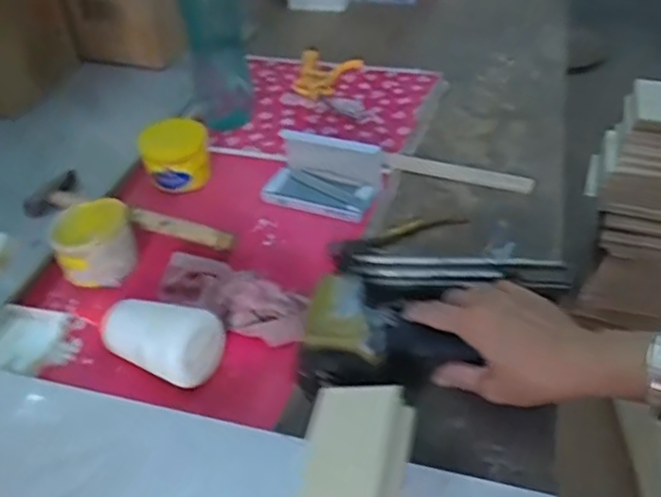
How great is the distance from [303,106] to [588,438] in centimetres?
57.7

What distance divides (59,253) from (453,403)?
0.409m

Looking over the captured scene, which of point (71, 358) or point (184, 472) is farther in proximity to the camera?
point (71, 358)

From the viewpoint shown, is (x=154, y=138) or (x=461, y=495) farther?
(x=154, y=138)

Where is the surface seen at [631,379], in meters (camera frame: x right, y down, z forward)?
(0.198, 0.086, 0.424)

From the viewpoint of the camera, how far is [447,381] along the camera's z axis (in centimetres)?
52.4

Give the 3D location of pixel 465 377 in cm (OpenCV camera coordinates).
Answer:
(10.6, 10.1, 50.6)

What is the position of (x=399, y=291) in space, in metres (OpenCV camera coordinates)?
(0.064, 0.040, 0.603)

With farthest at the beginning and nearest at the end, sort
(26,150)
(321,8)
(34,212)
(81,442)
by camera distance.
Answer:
(321,8)
(26,150)
(34,212)
(81,442)

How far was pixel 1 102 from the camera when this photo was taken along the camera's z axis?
37.08 inches

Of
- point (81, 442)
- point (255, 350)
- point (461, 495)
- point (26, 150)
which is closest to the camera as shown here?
point (461, 495)

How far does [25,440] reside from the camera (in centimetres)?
50.1

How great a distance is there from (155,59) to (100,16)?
0.105 metres

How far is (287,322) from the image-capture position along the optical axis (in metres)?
0.586

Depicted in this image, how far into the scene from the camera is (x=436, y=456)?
47.7cm

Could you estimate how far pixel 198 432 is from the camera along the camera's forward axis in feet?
1.628

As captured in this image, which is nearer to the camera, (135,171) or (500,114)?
(135,171)

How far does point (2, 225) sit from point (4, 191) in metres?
0.080

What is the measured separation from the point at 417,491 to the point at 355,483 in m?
0.052

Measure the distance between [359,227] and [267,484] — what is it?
1.106 ft

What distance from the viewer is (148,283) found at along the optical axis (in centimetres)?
69.0

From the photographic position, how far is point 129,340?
546 millimetres

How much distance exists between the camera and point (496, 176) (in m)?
0.749
